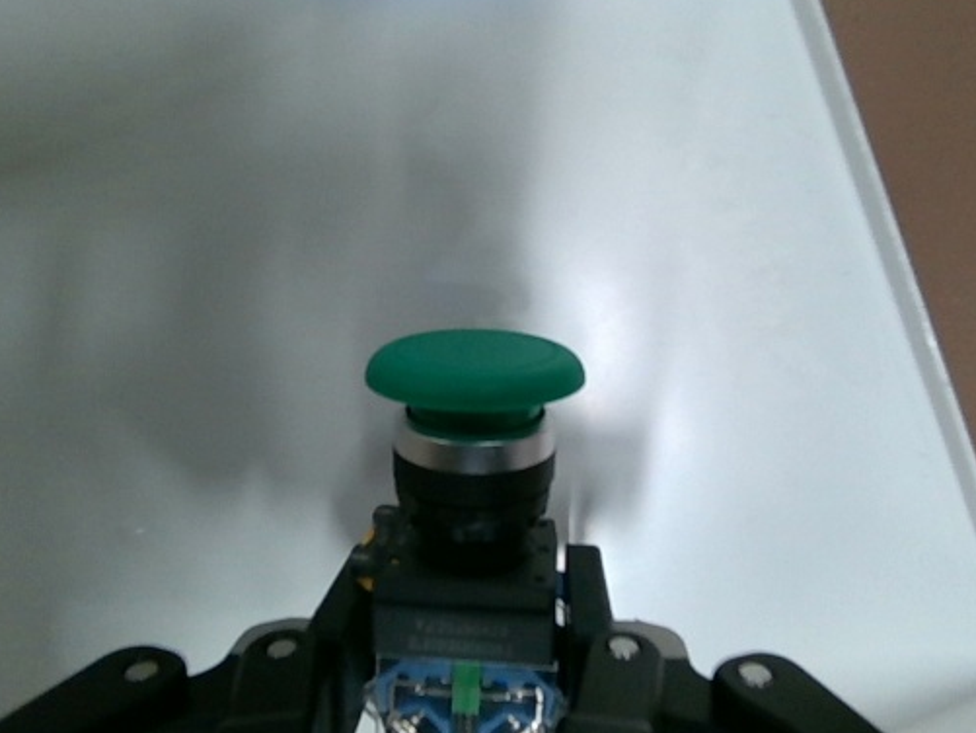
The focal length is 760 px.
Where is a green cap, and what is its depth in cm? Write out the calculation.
Location: (476, 367)
Endpoints: (367, 383), (583, 383)
Apparent size = 583 − 367 = 216 px
Physical size ≈ 4.0 cm
Depth = focal length × physical size / apparent size = 760 × 4.0 / 216 = 14.1 cm
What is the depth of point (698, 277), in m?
0.21
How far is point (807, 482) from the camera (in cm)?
21.3
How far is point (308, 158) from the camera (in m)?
0.20
